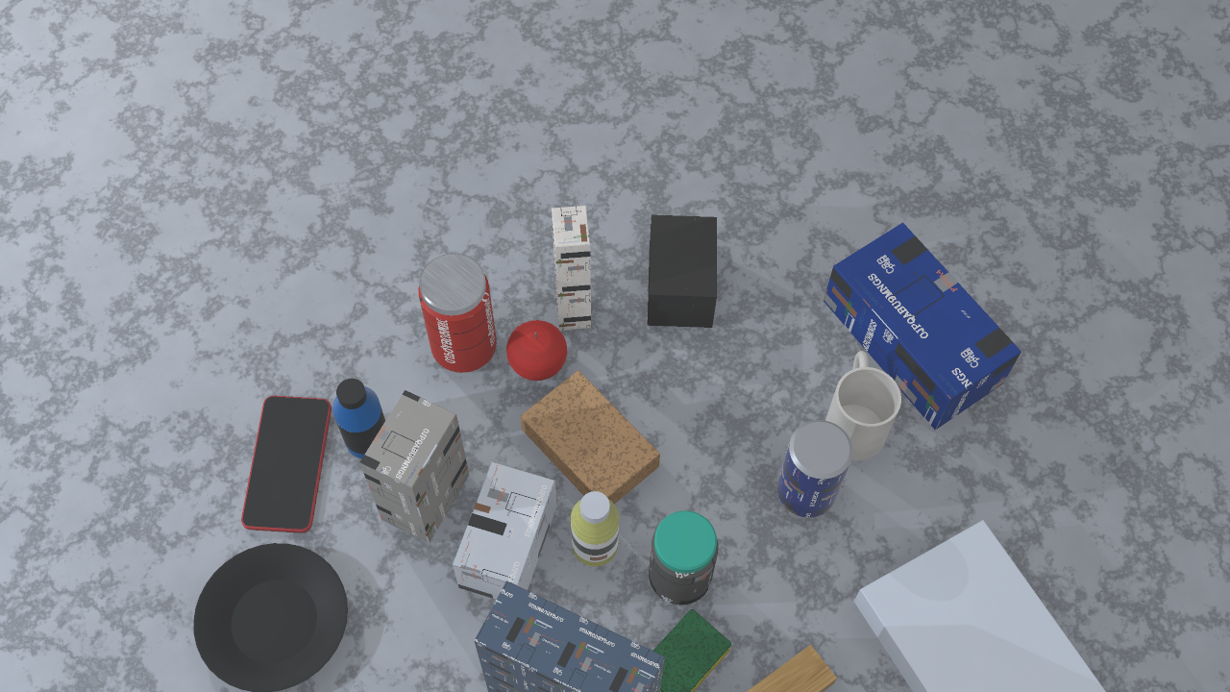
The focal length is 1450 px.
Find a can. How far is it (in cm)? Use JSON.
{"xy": [814, 468], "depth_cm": 148.2}
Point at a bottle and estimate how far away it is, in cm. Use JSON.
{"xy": [595, 530], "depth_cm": 147.7}
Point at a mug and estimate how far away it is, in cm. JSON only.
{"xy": [866, 406], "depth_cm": 164.1}
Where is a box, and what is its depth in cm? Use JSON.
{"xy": [572, 266], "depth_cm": 156.0}
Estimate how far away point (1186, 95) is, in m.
1.854
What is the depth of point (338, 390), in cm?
151.5
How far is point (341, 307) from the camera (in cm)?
170.1
